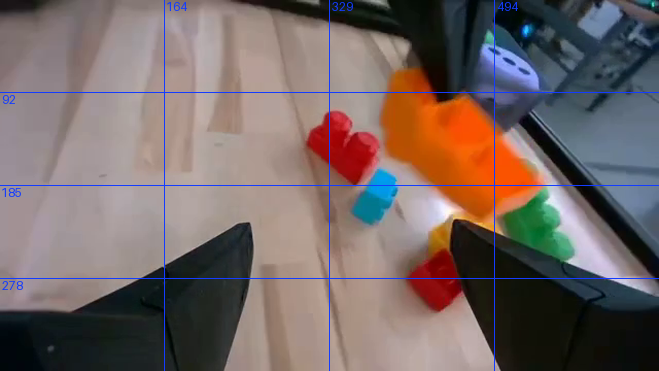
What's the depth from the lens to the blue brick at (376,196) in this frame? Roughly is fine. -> About 26 cm.
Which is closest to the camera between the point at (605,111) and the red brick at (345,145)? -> The red brick at (345,145) is closest.
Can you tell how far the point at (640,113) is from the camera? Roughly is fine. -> The depth is 333 cm.
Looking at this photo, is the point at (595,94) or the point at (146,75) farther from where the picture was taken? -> That's the point at (595,94).
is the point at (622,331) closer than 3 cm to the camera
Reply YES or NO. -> NO
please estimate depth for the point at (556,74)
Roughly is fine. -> I'd say 312 cm.
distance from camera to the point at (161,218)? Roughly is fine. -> Somewhere near 23 cm.
